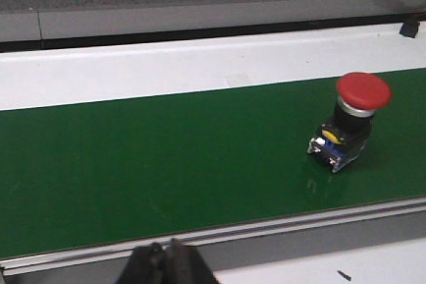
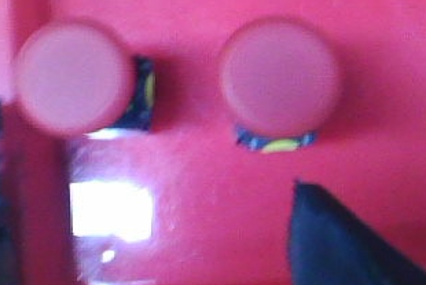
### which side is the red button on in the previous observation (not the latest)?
Right

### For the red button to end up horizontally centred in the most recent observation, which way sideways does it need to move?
Left

